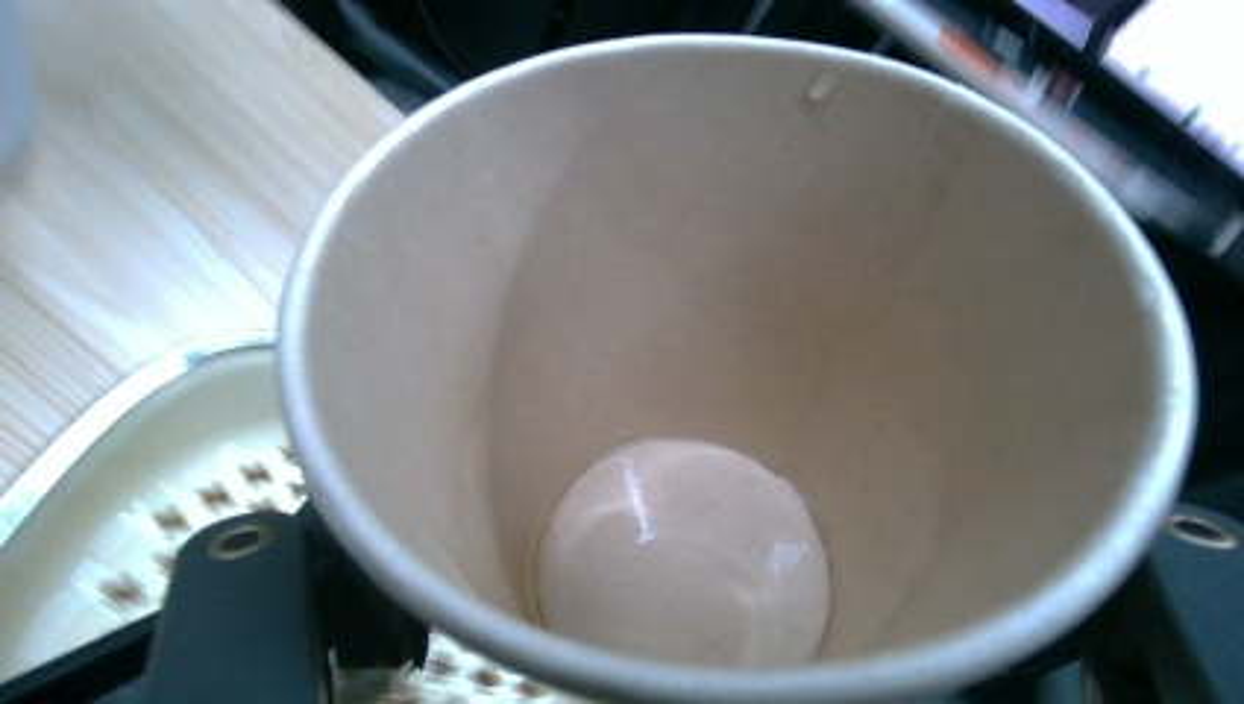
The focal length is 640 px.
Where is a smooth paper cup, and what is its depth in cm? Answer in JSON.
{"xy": [734, 368], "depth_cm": 15.4}
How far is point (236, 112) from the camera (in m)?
0.396
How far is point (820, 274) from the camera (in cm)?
12.3
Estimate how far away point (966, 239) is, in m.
0.092
